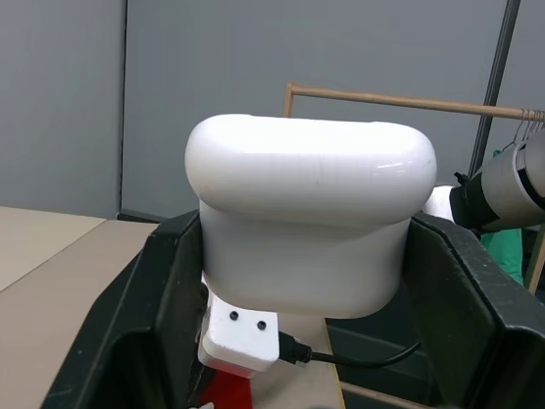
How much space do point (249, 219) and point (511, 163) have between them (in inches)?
11.67

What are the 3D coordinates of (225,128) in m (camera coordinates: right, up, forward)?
(-0.010, 0.016, 0.080)

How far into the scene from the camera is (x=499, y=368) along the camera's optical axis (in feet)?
0.21

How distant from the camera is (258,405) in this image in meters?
0.31

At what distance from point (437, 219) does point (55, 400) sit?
0.260 ft

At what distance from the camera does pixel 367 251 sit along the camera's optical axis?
0.09m

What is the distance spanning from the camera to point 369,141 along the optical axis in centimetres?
7.8

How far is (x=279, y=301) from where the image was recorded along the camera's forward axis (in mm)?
94

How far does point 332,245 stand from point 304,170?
0.071 feet

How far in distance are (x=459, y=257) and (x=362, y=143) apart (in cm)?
2.8

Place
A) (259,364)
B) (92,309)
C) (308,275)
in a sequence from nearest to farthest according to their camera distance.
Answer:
(92,309) < (308,275) < (259,364)

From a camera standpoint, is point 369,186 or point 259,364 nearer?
point 369,186

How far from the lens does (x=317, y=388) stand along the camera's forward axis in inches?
13.04

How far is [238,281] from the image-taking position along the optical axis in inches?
3.66

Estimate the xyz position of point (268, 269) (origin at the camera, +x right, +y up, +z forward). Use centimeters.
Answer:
(-0.1, -1.5, 9.1)

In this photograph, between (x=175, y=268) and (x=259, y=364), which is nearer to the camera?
(x=175, y=268)

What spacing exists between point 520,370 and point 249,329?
201 millimetres

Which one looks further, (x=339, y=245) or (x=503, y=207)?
(x=503, y=207)

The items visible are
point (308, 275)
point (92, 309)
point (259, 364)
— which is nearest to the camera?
point (92, 309)

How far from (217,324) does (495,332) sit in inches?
7.74

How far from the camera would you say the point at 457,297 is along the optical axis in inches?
2.68

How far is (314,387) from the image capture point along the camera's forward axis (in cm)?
33.2

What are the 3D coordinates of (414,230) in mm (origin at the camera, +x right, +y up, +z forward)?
(32, -6, 88)
